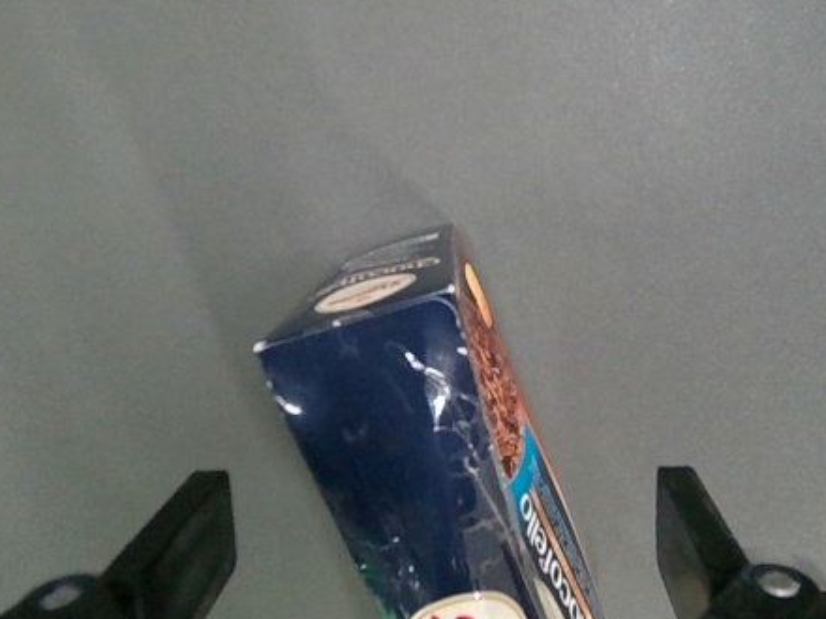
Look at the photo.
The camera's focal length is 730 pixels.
### What is the current distance between the fingertips and the box seen at <430, 434>?
~35 millimetres

